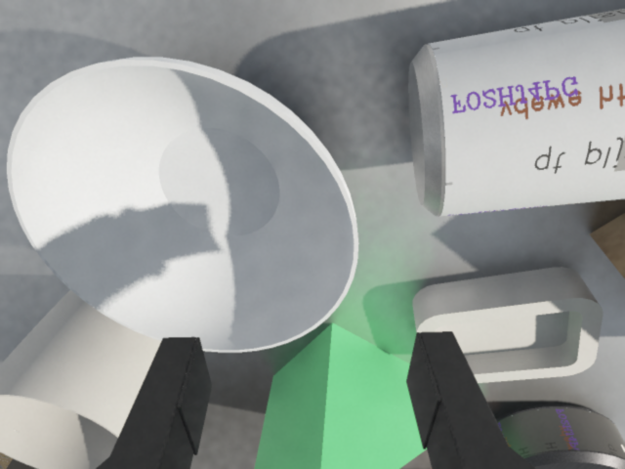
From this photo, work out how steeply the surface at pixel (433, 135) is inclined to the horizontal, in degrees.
49 deg.
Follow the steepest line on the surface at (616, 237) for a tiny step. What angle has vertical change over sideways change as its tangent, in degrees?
90 deg.
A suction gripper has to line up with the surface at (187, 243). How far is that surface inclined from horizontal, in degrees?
34 deg.
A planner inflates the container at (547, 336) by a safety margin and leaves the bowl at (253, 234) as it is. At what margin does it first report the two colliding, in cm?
5.5 centimeters.
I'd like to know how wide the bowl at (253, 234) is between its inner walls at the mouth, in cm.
12.0 centimeters.
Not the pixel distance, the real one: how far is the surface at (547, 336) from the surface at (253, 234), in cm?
15.9 centimeters.
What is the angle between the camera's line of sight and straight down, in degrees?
37 deg.
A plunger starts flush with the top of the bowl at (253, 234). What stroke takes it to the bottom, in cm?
4.1 centimeters.
